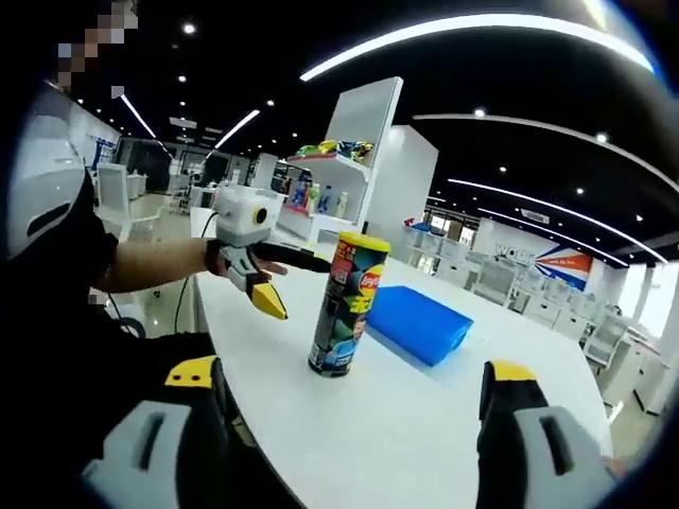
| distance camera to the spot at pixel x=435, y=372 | 359 mm |
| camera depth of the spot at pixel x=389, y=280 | 930 mm |
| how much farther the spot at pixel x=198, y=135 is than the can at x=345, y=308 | 4579 mm |
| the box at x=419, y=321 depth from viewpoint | 402 mm |
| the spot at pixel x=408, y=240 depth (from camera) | 2998 mm |
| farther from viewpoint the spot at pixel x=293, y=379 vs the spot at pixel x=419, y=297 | the spot at pixel x=419, y=297 |
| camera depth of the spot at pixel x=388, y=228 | 3231 mm |
